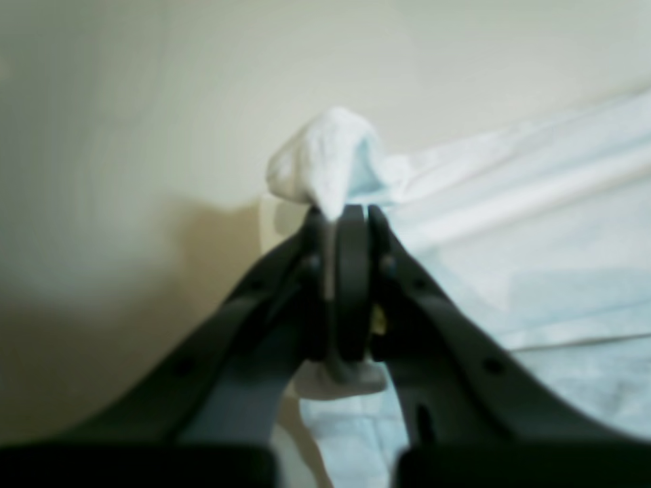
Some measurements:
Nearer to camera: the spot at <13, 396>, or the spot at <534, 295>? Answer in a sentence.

It's the spot at <534, 295>.

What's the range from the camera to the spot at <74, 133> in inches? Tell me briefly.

Looks like 9.2 in.

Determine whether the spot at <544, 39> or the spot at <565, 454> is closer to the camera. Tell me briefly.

Going with the spot at <565, 454>.

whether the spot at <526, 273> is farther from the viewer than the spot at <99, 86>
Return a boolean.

False

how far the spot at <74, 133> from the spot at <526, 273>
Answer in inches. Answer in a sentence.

They're about 10.5 in apart.

